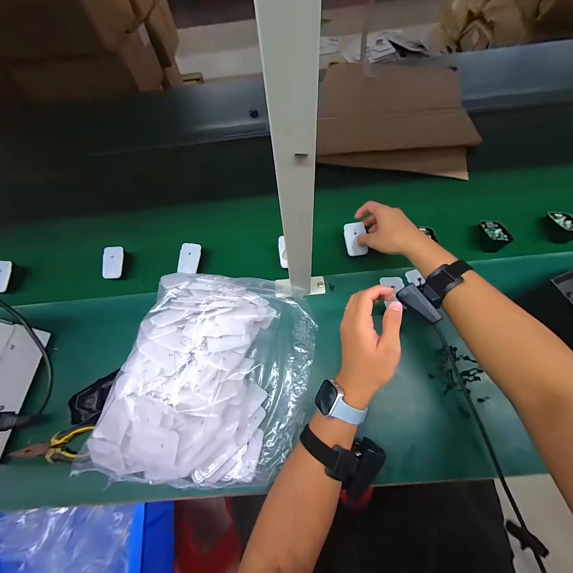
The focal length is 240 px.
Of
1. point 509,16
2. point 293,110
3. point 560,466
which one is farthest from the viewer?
point 509,16

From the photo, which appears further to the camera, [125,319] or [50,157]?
[50,157]

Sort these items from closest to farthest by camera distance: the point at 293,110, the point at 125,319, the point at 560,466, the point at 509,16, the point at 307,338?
the point at 293,110 < the point at 560,466 < the point at 307,338 < the point at 125,319 < the point at 509,16

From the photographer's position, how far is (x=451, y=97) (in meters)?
0.764

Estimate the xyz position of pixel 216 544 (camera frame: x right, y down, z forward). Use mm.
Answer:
(-165, 606, 572)

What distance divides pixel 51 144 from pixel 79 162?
0.117 meters

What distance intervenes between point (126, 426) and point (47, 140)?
1311mm

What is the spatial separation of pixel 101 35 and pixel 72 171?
1.796 feet

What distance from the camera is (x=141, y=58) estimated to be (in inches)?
44.42

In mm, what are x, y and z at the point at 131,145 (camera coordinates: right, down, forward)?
(-798, -725, 1250)

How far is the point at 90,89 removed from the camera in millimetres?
1060

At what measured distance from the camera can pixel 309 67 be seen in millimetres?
162

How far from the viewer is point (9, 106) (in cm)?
91.5

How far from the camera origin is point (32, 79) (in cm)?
94.5

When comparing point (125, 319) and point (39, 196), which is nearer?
point (125, 319)

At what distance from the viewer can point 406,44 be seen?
5.467 feet

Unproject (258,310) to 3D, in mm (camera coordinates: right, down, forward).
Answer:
(-50, 43, 443)

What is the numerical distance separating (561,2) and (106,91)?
230.1 cm

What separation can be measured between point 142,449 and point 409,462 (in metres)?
0.378

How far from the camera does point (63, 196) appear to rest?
113.2 centimetres

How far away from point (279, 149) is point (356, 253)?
335 millimetres

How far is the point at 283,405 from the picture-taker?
39.9 centimetres

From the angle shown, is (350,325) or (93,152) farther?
(93,152)
